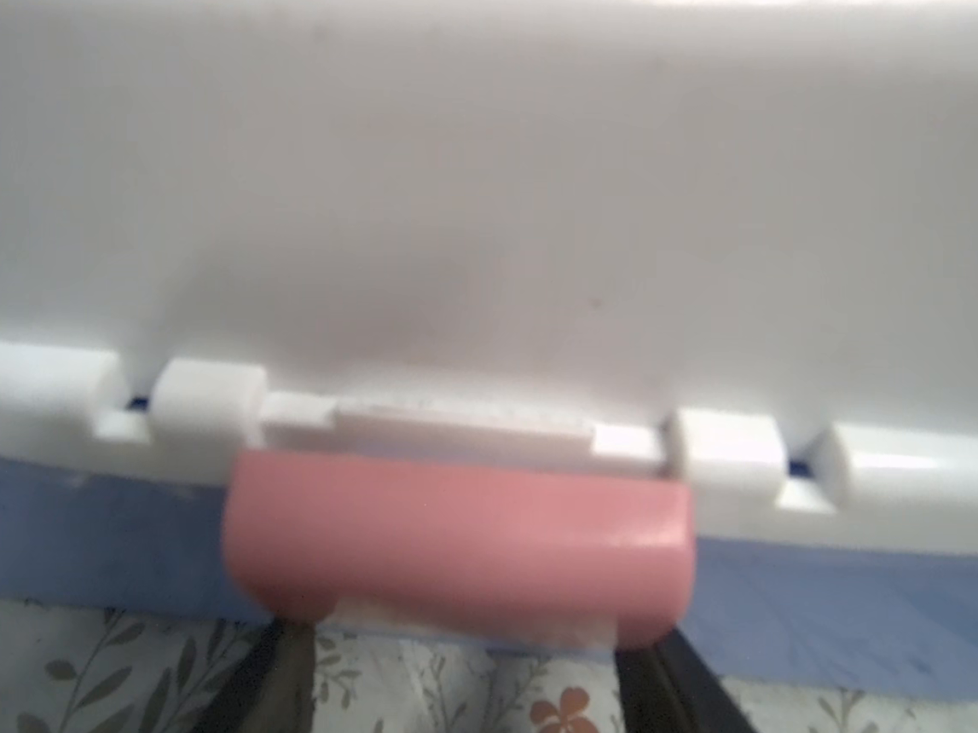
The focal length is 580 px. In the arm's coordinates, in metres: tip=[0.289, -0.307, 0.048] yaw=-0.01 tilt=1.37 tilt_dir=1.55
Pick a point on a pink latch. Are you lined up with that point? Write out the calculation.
Pink latch: pixel (458, 539)
Spot straight below the gripper: (462, 630)
Error right in the picture: about -0.001 m
Error up in the picture: about -0.012 m, ignoring height (the point only appears above the landing spot because of the viewpoint)
Picture right, in the arm's axes = (cos(yaw), sin(yaw)) = (cos(-0.01), sin(-0.01)) = (1.000, -0.010)
Picture up, in the arm's axes = (-sin(yaw), cos(yaw)) = (0.010, 1.000)
Move = error right * picture right + error up * picture up = -0.001 * (1.000, -0.010) + (-0.012) * (0.010, 1.000) = (-0.001, -0.012) m
Goal = tip + move = (0.289, -0.307) + (-0.001, -0.012) = (0.288, -0.319) m
Length of the move = sqrt((-0.001)^2 + (-0.012)^2) = 0.012 m
Lined up (within 0.02 m)? 0.012 < 0.02, so yes
